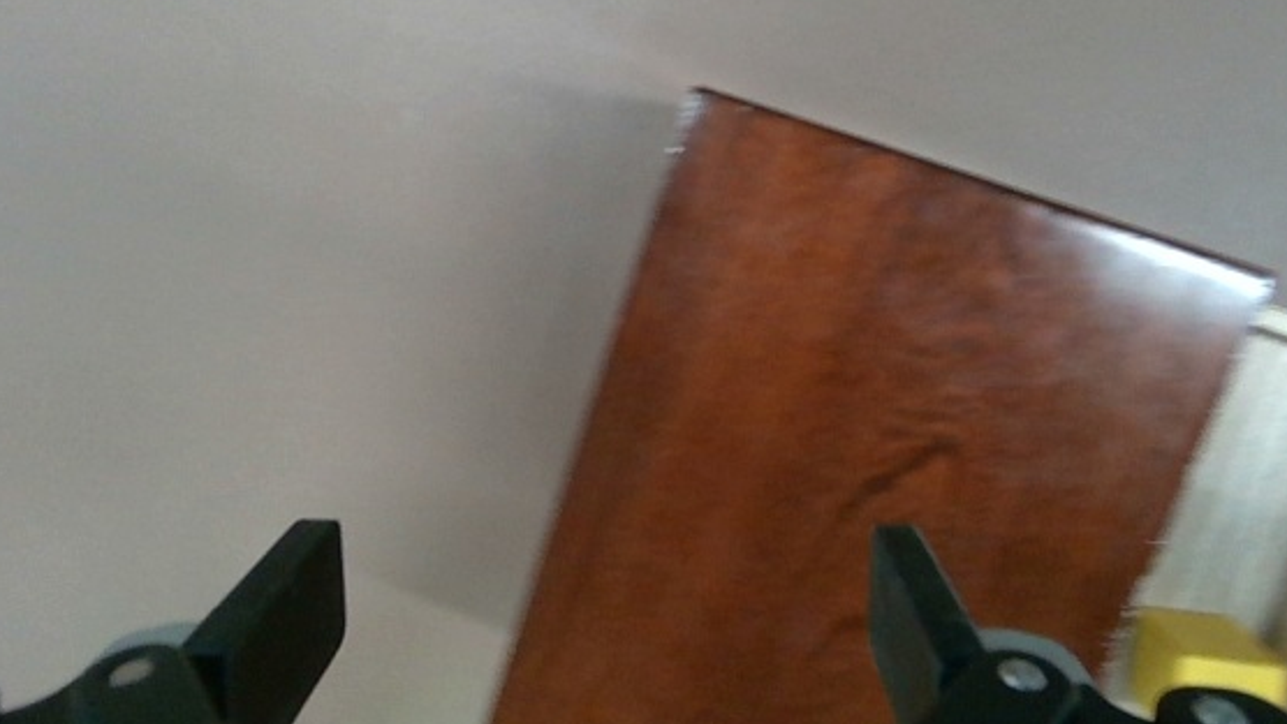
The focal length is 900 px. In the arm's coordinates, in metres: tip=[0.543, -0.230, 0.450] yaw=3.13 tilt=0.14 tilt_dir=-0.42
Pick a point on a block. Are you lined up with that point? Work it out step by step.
Block: at (1211, 658)
Going straight down, the gripper lands at: (712, 352)
Gap right in the picture ~ 0.237 m
Gap up in the picture ~ -0.157 m
Picture right, in the arm's axes = (cos(yaw), sin(yaw)) = (cos(3.13), sin(3.13)) = (-1.000, 0.012)
Picture up, in the arm's axes = (-sin(yaw), cos(yaw)) = (-0.012, -1.000)
Move = gap right * picture right + gap up * picture up = 0.237 * (-1.000, 0.012) + (-0.157) * (-0.012, -1.000) = (-0.235, 0.160) m
Target = tip + move = (0.543, -0.230) + (-0.235, 0.160) = (0.308, -0.070) m
Distance to move = sqrt((-0.235)**2 + 0.160**2) = 0.284 m
Lined up (within 0.02 m)? 0.284 >= 0.02, so no
